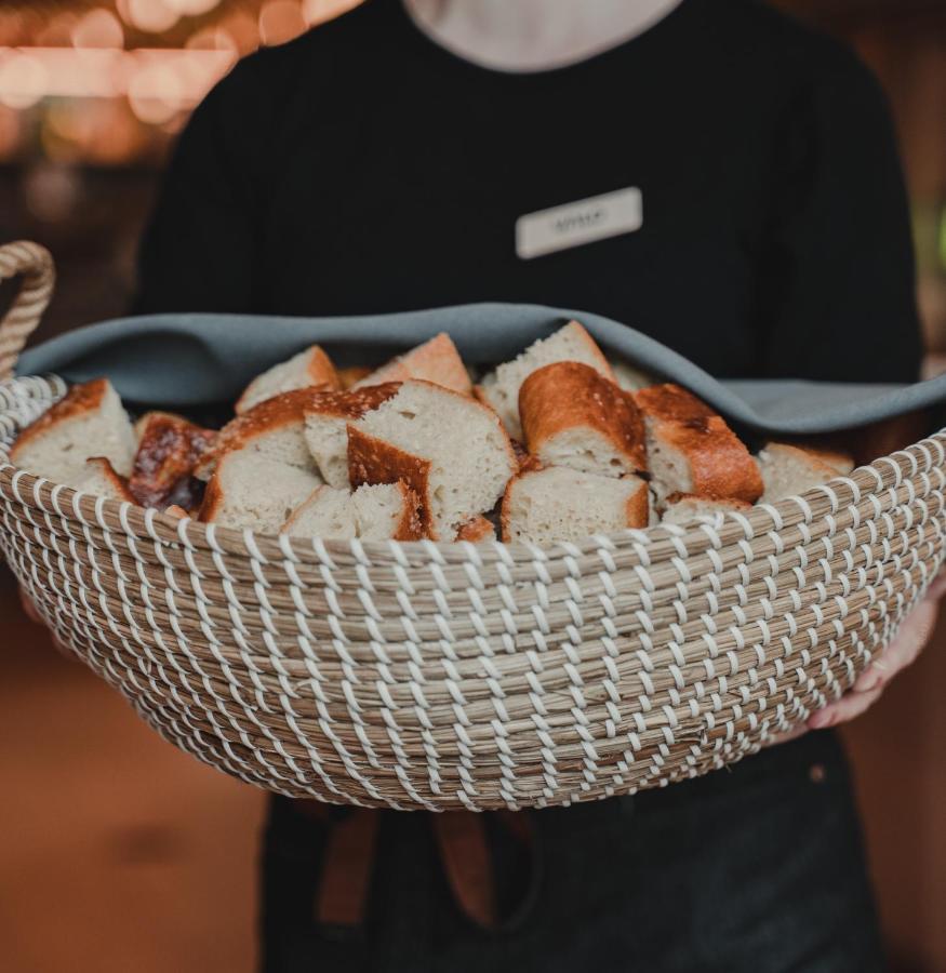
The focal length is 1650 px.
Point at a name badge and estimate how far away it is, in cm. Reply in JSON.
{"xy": [578, 223], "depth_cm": 95.7}
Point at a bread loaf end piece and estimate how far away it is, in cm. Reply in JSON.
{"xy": [571, 505], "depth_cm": 72.6}
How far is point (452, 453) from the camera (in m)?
0.739
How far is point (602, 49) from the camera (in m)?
0.981
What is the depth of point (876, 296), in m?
0.957
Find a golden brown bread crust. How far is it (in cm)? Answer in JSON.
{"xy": [580, 410], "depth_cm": 75.0}
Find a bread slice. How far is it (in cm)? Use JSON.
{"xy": [435, 454], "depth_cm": 73.5}
